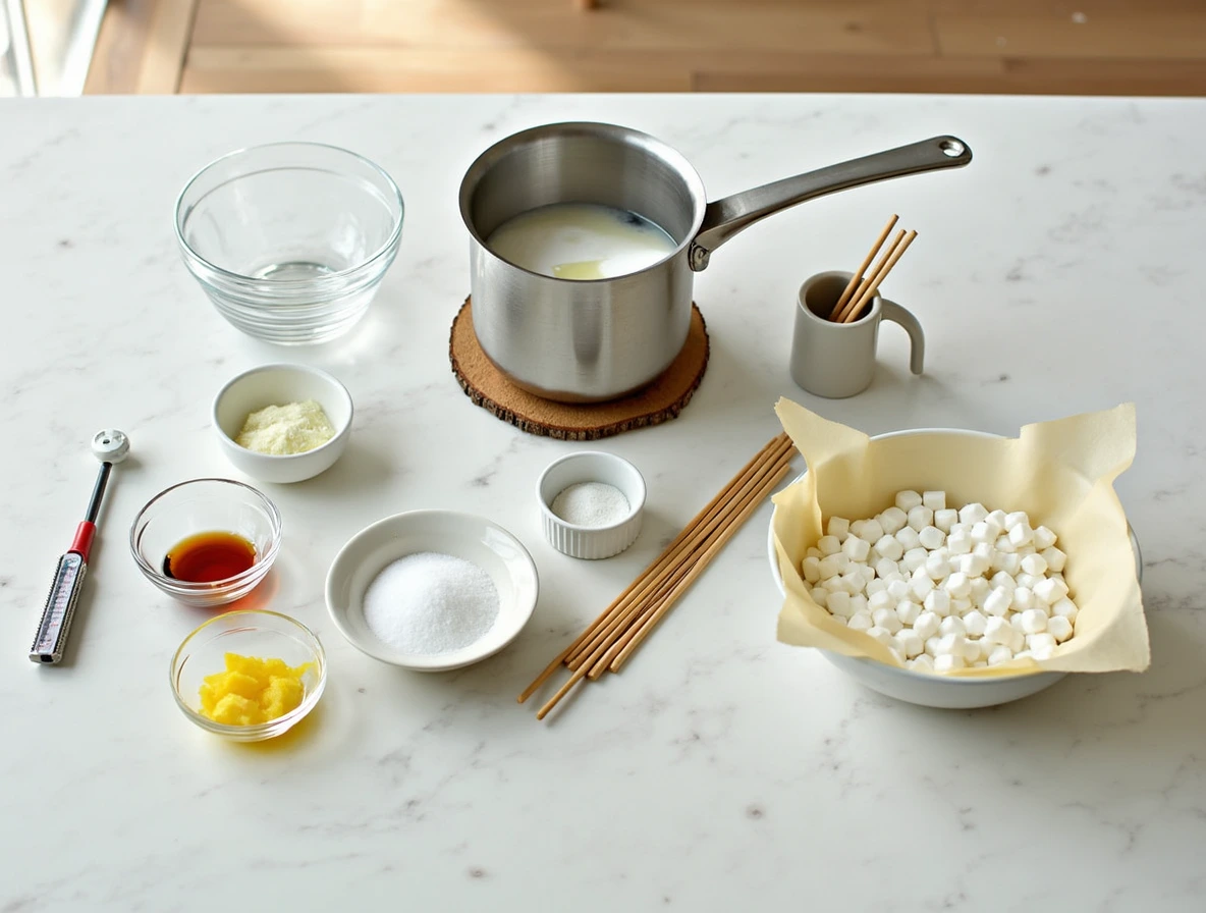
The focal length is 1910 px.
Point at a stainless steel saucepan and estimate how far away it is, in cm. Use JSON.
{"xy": [649, 297], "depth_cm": 118.3}
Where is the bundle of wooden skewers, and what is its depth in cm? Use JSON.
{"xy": [666, 577], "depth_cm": 115.9}
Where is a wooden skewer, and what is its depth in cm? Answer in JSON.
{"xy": [650, 569], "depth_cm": 116.3}
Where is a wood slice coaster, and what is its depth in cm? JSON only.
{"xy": [577, 414], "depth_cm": 124.7}
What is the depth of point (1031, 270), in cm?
135.7
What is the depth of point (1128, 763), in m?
1.073
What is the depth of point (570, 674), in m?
1.114
